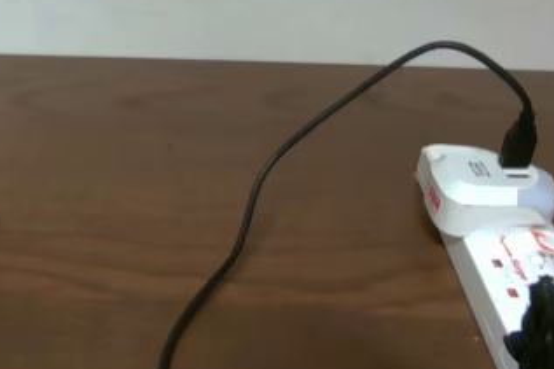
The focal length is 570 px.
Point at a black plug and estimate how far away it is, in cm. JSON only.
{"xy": [521, 140], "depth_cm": 32.8}
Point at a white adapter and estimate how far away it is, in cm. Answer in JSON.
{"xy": [490, 203], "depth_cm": 31.6}
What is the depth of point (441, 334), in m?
0.302
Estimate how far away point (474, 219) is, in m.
0.322
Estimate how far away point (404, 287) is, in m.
0.331
